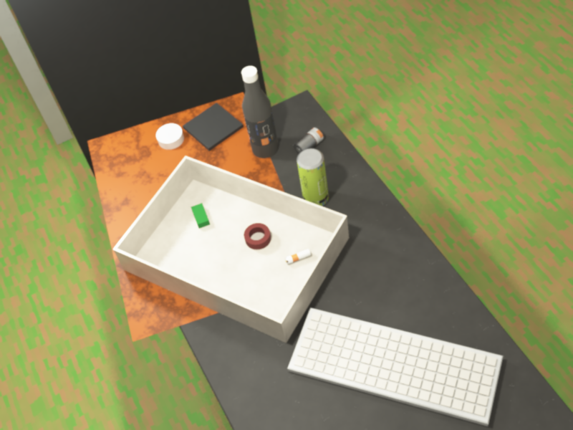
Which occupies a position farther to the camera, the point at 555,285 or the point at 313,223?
the point at 555,285

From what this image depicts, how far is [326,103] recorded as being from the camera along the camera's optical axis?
2.759 meters

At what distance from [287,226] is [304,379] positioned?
1.114 feet

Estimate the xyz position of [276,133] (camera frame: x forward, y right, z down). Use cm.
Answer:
(180.0, -2.2, -18.2)

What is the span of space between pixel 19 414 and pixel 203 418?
51.6 cm

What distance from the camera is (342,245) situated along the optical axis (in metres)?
1.590

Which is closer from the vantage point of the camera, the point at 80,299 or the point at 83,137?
the point at 83,137

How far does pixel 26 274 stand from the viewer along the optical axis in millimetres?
2480

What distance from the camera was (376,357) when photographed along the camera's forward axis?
1430 mm

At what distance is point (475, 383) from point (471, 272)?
0.945 meters

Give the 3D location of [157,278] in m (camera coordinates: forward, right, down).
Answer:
(1.569, -0.253, 0.124)

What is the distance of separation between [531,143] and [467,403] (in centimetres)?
139.1

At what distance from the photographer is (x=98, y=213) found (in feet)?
8.492

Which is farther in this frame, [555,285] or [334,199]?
[555,285]

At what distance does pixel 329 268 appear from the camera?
156.3 cm

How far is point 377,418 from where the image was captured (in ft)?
4.533

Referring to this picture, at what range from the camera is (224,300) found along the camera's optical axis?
1.480 metres
